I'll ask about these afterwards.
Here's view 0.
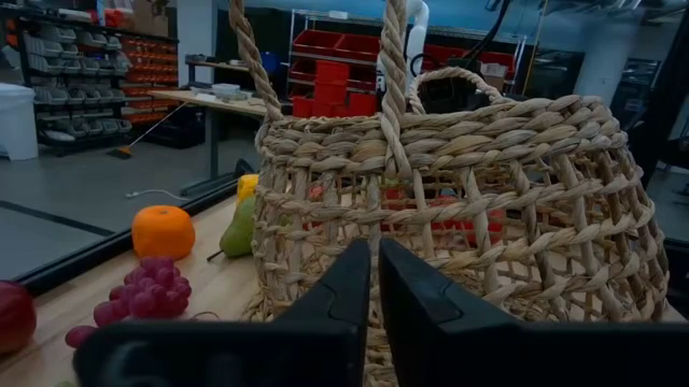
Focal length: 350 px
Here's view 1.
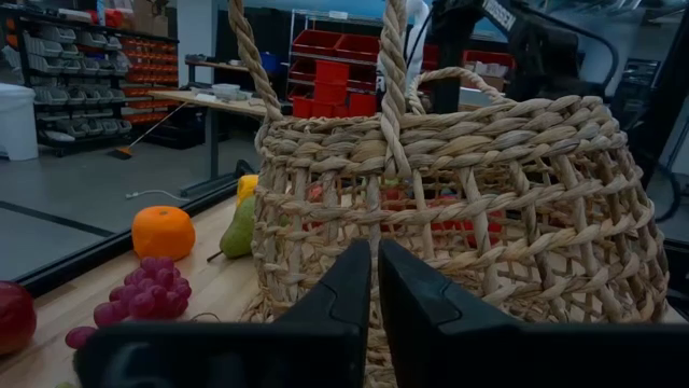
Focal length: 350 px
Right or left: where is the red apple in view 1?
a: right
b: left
b

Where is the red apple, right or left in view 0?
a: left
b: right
a

